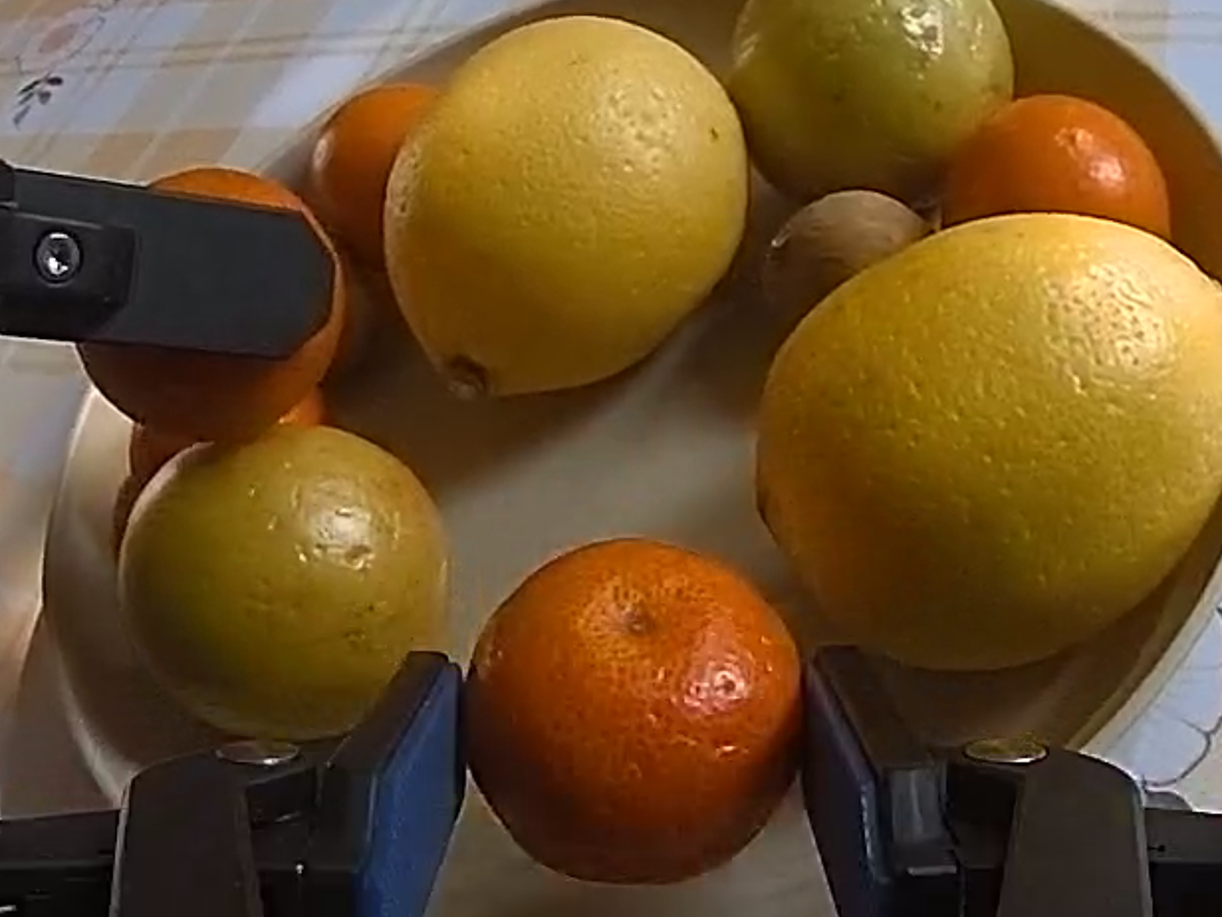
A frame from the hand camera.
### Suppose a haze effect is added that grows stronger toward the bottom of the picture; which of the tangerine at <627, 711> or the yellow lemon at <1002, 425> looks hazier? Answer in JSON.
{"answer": "the tangerine"}

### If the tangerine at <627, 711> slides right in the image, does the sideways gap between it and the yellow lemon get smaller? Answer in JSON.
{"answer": "yes"}

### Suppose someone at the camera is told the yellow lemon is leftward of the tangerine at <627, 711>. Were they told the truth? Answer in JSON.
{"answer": "no"}

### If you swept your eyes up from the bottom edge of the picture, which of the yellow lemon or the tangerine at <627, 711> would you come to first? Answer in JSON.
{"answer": "the tangerine"}

